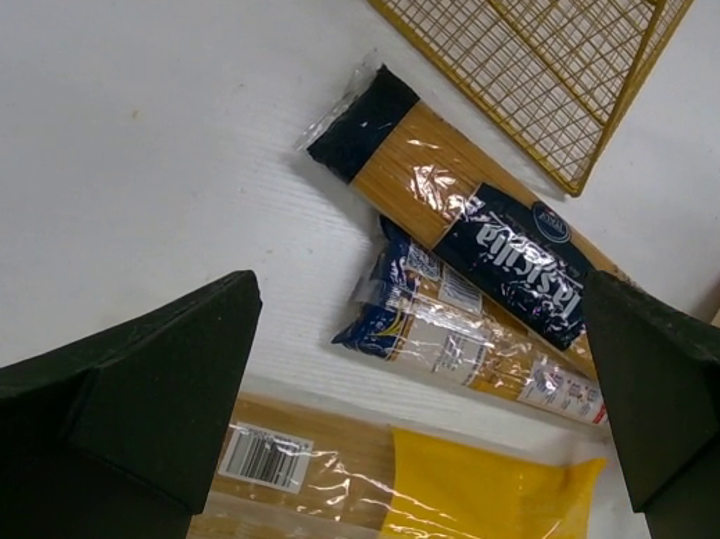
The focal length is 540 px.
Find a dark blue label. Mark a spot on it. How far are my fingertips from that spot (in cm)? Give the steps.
Where the fingertips would meet: at (416, 281), depth ≈ 14.9 cm
Dark blue label: at (512, 248), depth ≈ 32.0 cm
Ahead = object depth - fingertip depth = 32.0 - 14.9 = 17.1 cm
Right of the fingertips ≈ 5.0 cm
Down from the fingertips ≈ -0.1 cm
Distance = √(ahead² + right² + down²) = √(17.1² + 5.0² + (-0.1)²) = 17.8 cm
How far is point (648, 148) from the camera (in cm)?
44.1
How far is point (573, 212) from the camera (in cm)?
39.8
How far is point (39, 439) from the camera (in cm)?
7.1
